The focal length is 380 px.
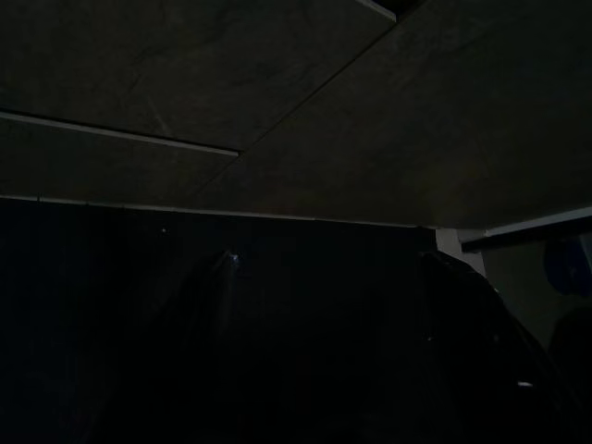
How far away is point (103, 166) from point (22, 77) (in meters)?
0.184

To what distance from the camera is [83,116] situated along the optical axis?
35.9 cm

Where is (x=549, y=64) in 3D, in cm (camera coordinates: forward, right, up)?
(35.5, 23.9, 14.2)

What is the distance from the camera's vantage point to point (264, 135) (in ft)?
1.433

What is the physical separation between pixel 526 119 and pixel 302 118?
28.4cm

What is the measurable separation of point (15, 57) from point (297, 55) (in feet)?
0.691

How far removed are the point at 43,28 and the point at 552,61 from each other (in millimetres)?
422

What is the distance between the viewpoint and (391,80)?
0.355m

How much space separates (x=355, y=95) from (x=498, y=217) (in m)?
0.851

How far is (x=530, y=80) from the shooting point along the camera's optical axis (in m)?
0.380

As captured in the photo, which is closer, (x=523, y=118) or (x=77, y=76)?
(x=77, y=76)

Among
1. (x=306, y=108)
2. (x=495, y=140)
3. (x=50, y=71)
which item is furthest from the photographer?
(x=495, y=140)

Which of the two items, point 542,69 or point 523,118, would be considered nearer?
point 542,69

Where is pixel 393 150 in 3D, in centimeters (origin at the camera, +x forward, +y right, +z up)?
(51.5, 13.1, 8.9)

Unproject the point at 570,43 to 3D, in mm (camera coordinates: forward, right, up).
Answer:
(327, 237, 149)

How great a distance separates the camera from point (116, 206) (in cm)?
68.8

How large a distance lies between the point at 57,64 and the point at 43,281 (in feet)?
1.513

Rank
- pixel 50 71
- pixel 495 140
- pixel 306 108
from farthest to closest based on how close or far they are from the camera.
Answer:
pixel 495 140, pixel 306 108, pixel 50 71

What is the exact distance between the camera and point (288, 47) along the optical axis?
0.297m

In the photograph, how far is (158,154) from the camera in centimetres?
45.6

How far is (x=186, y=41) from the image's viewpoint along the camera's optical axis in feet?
0.916

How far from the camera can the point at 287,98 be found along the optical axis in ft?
1.205

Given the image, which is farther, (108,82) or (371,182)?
(371,182)
